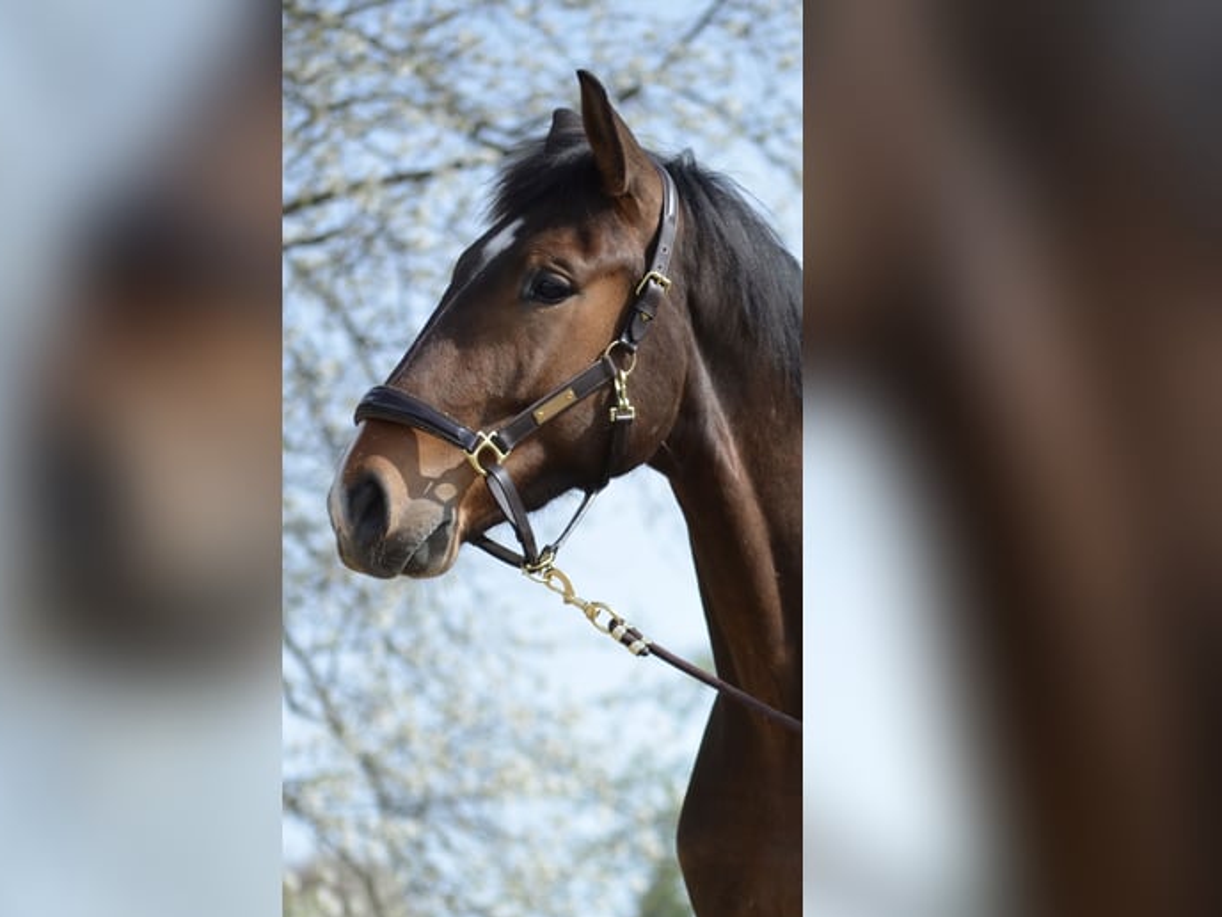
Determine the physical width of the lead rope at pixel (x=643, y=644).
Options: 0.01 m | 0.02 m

0.02 m

